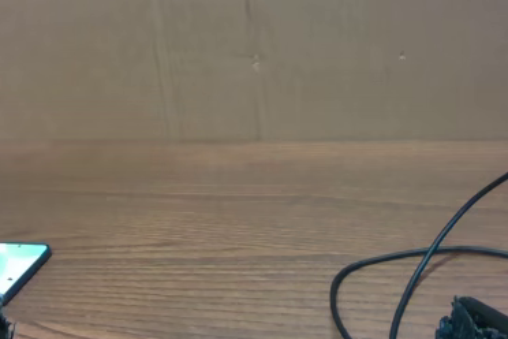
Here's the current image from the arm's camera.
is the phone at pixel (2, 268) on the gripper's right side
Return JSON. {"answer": false}
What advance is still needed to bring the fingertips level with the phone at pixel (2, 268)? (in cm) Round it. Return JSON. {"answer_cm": 27}
